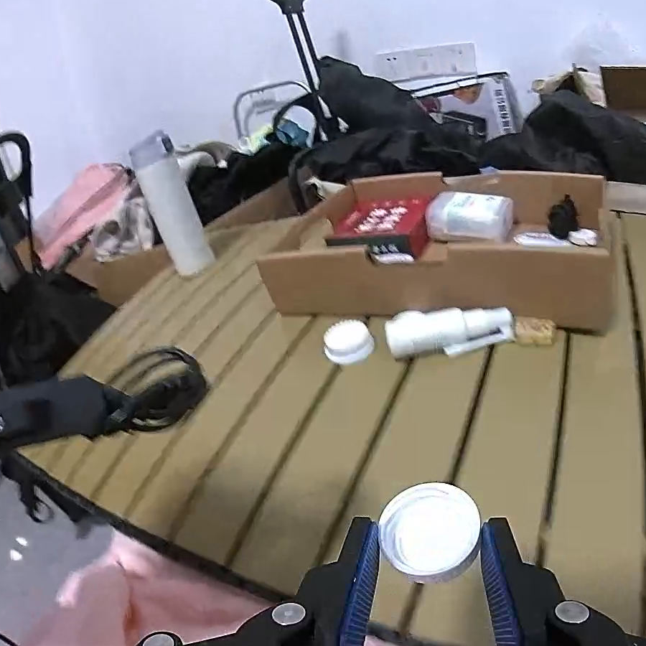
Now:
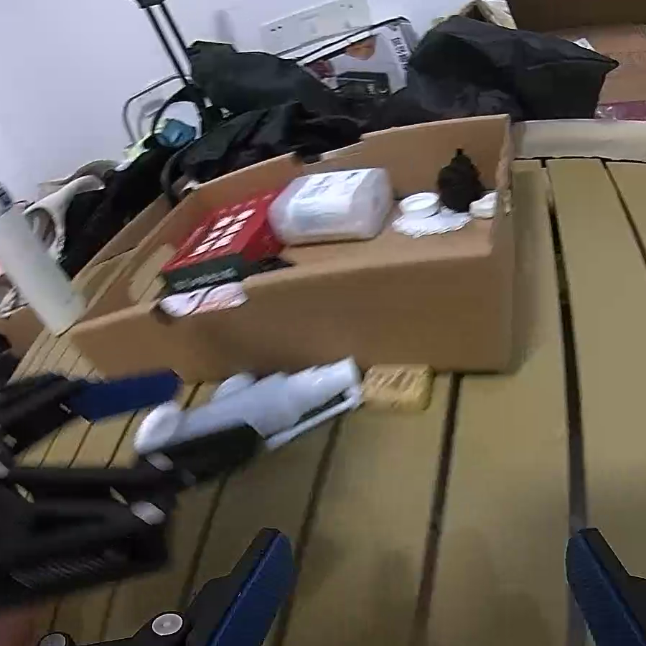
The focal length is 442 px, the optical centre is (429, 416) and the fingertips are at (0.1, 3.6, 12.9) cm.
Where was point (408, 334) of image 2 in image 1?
[541, 300]
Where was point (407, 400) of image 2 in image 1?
[543, 337]
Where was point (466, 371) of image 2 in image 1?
[575, 330]
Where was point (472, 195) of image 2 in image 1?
[571, 228]
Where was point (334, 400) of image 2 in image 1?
[495, 331]
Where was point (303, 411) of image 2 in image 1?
[472, 336]
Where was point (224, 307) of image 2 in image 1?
[409, 262]
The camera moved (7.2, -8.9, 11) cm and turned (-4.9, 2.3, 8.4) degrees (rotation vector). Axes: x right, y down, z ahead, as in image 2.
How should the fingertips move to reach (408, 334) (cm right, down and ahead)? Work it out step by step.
In image 1: (541, 300)
Lens distortion: too large to triangulate
Depth by eye: about 20.2 cm
Right of the camera = (x - centre x) * depth / focal length = (408 - 429) * 20.2 / 442 = -1.0 cm
Down from the camera = (y - centre y) * depth / focal length = (334 - 416) * 20.2 / 442 = -3.7 cm
From the fingertips = (right, down, depth) - fingertips = (-1.0, -3.7, 20.2) - (0.1, 3.6, 12.9) = (-1.1, -7.3, 7.3) cm
Between the fingers? no
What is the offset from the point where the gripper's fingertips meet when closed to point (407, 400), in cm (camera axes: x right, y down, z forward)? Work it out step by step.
In image 1: (543, 337)
Lens distortion: small
With the camera's turn undone = (543, 337) rotated by (4.9, -2.3, -8.4) degrees = (511, 283)
Shift in y = 283 - 400 = -117 px
Pixels from centre = 283 - 416 = -133 px
Depth = (focal length * move down - pixels from centre * move ahead) / shift = (442 * (-8.9) - (-133) * 11) / (-117) = (-3933.8 - (-1463)) / (-117) = -2470.8 / (-117) = 21.1 cm
Right of the camera = (x - centre x) * depth / focal length = (407 - 429) * 21.1 / 442 = -1.1 cm
Down from the camera = (y - centre y) * depth / focal length = (400 - 416) * 21.1 / 442 = -0.8 cm
From the fingertips = (right, down, depth) - fingertips = (-1.1, -0.8, 21.1) - (0.1, 3.6, 12.9) = (-1.2, -4.4, 8.2) cm
Between the fingers? no
